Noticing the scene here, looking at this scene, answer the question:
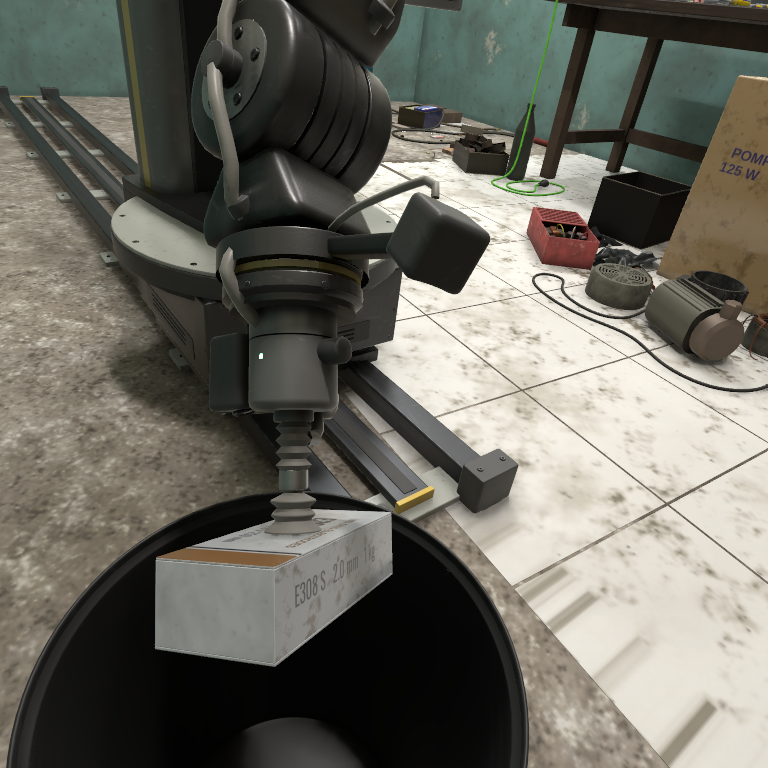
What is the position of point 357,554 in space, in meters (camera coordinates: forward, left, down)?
(0.245, 0.012, 0.076)

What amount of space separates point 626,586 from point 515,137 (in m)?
2.00

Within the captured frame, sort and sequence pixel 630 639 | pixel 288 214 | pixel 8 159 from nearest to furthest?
pixel 288 214 → pixel 630 639 → pixel 8 159

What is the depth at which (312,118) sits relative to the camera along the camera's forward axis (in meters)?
0.24

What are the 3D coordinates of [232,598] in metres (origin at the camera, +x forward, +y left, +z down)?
(0.186, 0.051, 0.072)

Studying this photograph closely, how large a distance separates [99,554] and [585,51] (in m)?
2.37

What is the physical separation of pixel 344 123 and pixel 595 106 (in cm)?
311.8

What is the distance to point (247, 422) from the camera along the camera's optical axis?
804 mm

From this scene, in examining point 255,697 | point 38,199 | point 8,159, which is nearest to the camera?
point 255,697

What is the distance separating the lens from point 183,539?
0.34 metres

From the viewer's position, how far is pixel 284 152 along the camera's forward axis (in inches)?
9.31

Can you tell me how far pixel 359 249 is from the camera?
0.697 ft

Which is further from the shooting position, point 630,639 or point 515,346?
point 515,346

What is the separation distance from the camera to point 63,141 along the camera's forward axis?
1.93m

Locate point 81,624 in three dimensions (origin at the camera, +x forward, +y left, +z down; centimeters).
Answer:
(29.0, 15.9, 12.6)

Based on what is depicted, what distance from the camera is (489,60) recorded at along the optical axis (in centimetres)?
329.6

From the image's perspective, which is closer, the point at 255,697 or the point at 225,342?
the point at 225,342

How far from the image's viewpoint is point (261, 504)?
0.37 metres

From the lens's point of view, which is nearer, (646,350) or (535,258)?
(646,350)

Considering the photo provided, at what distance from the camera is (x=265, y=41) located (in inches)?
8.87

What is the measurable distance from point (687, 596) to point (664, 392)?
0.48 meters

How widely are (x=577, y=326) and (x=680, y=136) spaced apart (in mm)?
1916

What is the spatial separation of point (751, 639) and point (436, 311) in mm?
804
